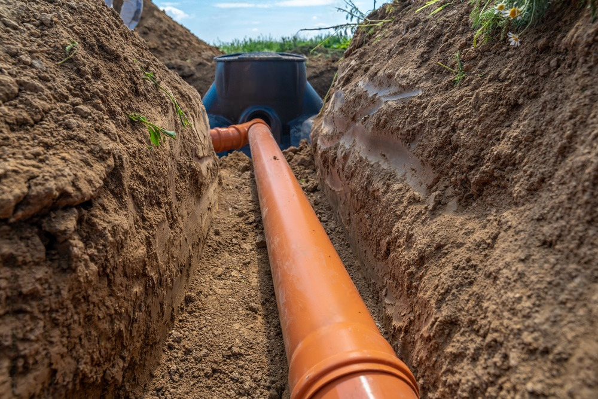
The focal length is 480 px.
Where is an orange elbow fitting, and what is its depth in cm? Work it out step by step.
Pixel: (232, 136)
Edge pixels: (212, 144), (265, 122)
Size in the image = √((265 - 212)² + (144 - 122)²) = 57 px
Physical size ≈ 32.6 cm
Depth = focal length · physical size / size in the image = 480 · 32.6 / 57 = 274.5 cm
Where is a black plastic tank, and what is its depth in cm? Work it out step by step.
Pixel: (263, 94)
Edge pixels: (214, 81), (320, 107)
Size in the image = √((320 - 214)² + (107 - 81)²) = 109 px
Physical size ≈ 77.3 cm
Depth = focal length · physical size / size in the image = 480 · 77.3 / 109 = 340.4 cm
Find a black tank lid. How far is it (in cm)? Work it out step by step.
Pixel: (261, 56)
Edge pixels: (214, 57), (306, 57)
Size in the image = 306 - 214 = 92 px
Physical size ≈ 64.5 cm
Depth = focal length · physical size / size in the image = 480 · 64.5 / 92 = 336.5 cm
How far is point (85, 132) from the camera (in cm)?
138.2
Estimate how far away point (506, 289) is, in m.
1.205
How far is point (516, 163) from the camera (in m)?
1.303
